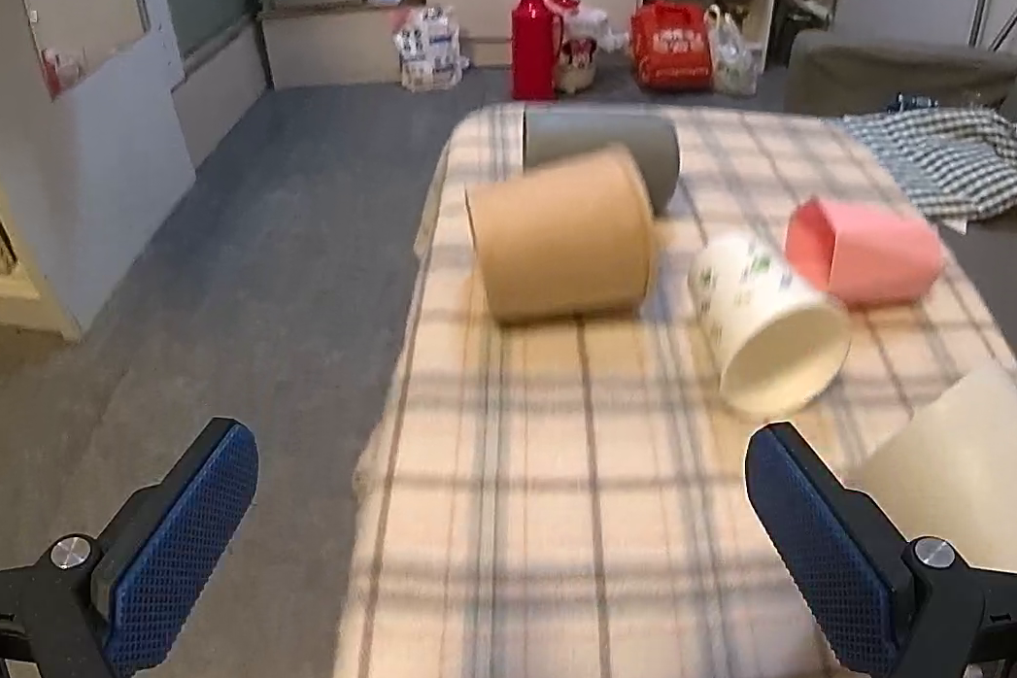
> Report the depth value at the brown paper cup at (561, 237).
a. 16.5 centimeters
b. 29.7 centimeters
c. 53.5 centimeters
b
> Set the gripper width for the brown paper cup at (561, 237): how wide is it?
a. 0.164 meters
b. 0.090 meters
b
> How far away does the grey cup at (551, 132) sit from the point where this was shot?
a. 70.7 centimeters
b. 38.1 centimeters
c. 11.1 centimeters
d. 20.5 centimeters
b
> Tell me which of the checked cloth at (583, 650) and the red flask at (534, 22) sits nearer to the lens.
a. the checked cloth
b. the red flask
a
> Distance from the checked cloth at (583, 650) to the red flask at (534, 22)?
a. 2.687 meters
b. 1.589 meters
b
